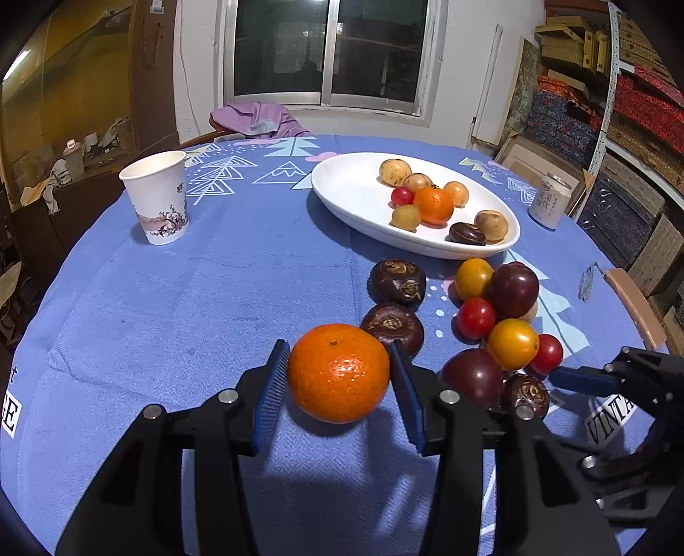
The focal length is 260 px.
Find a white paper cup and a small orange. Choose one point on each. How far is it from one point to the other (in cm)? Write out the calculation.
White paper cup: at (155, 180), depth ~ 18.1 cm
Small orange: at (338, 369), depth ~ 9.8 cm
Difference in the image plane ~ 20.6 cm
Depth difference = 18.1 - 9.8 = 8.3 cm
Straight-line distance = sqrt(difference in the image plane**2 + depth difference**2) = sqrt(20.6**2 + 8.3**2) = 22.2 cm
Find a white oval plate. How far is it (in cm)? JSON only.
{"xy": [347, 184], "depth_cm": 32.6}
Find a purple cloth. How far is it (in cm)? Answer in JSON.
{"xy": [264, 120], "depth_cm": 89.4}
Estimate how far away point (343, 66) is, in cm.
106.5
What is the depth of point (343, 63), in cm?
105.3
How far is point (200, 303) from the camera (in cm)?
18.0
